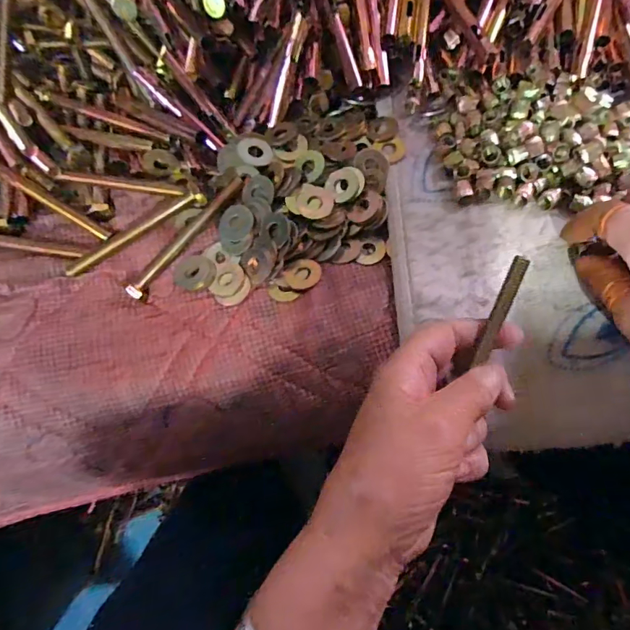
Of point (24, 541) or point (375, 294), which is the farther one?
point (24, 541)

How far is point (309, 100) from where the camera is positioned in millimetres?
338

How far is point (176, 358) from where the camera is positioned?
29.5 centimetres

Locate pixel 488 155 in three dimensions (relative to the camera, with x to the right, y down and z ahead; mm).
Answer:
(120, -109, 291)

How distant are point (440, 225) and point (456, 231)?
1.1 centimetres

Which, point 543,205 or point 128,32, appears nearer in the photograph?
point 543,205

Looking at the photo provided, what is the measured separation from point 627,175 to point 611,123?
0.046m

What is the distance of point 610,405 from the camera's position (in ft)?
0.839

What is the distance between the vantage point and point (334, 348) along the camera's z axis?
0.285 meters

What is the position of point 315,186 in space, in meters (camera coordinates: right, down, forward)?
(0.003, -0.088, 0.311)

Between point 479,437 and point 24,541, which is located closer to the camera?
point 479,437

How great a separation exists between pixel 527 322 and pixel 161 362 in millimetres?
227

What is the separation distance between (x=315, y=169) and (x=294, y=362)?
13.4 cm

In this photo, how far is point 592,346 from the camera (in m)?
0.251

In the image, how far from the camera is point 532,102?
0.292 meters

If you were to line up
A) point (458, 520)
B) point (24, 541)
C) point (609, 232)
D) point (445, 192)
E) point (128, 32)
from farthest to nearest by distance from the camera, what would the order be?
point (24, 541) → point (458, 520) → point (128, 32) → point (445, 192) → point (609, 232)

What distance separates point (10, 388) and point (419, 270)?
10.37 inches

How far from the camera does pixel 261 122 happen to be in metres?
0.345

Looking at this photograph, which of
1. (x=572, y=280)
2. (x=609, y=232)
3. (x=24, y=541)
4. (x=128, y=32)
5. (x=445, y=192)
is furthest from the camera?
(x=24, y=541)

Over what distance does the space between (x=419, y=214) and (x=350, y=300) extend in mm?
76

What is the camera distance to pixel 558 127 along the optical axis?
0.928 ft

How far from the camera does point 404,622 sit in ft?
1.968

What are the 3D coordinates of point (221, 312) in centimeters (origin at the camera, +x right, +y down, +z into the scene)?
(-5.7, -0.1, 30.2)
